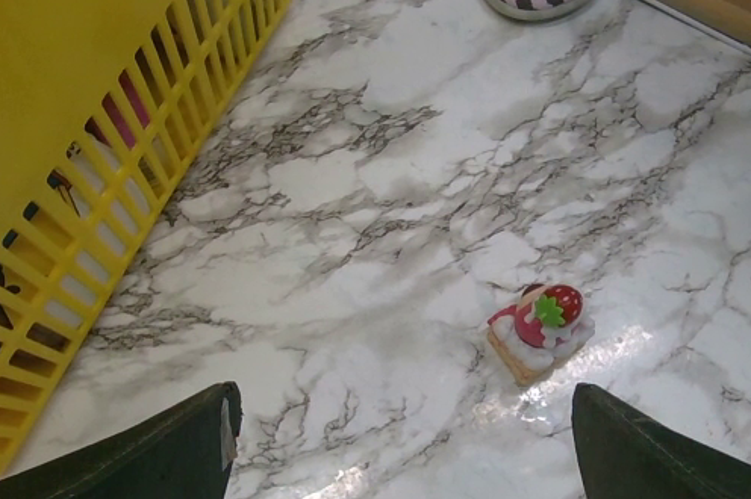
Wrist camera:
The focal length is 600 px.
- right of the claw: the toy at pixel (544, 328)? (yes/no)
- yes
- Check whether the yellow basket at pixel (94, 71) sits less than 50cm away from the jaw tips. (yes/no)
- yes
- how far ahead along the gripper direction is the toy at pixel (544, 328)
Use centimeters.
- ~11.1cm
